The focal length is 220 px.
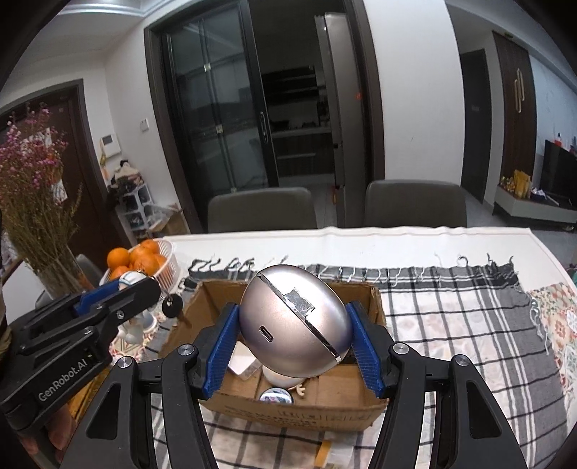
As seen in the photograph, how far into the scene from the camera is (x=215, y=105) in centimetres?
126.1

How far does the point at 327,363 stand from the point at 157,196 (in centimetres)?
201.1

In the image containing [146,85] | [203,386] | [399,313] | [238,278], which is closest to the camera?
[203,386]

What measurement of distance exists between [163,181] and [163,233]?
43.8cm

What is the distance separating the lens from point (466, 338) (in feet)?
0.916

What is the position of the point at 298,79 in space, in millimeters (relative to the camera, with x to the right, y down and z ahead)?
(102, -2475, 2569)

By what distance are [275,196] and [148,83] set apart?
155.0cm

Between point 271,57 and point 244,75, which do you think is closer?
point 244,75

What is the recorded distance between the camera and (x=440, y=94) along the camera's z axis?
0.875 m

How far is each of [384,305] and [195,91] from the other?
1720mm

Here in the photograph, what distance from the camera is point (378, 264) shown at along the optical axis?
1.593 ft

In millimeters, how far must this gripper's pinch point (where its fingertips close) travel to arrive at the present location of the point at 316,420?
134

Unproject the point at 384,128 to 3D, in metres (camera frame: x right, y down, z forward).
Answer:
(0.555, -0.717, 1.103)

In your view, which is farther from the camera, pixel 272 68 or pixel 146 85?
pixel 272 68

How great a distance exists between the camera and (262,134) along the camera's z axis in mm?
1337

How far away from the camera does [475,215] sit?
186.5 centimetres

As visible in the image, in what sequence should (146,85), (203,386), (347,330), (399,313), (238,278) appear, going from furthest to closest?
(146,85) > (238,278) > (399,313) > (347,330) > (203,386)

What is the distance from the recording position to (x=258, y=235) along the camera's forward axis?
2.211 ft

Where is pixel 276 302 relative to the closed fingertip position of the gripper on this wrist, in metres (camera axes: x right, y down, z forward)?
(-0.008, -0.012, -0.030)

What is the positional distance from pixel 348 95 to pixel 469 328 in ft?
4.897

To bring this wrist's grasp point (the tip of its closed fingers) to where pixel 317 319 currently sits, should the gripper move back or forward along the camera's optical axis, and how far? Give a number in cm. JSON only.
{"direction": "back", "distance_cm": 3.7}

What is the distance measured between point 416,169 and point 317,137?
2114 millimetres

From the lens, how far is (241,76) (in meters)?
1.120

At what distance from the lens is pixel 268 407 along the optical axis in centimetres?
15.5

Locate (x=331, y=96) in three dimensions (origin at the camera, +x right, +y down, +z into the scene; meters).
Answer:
(0.274, -1.047, 1.255)

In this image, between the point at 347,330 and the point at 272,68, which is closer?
the point at 347,330

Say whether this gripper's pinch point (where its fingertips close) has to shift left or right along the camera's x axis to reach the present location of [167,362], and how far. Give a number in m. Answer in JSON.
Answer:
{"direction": "left", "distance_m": 0.046}
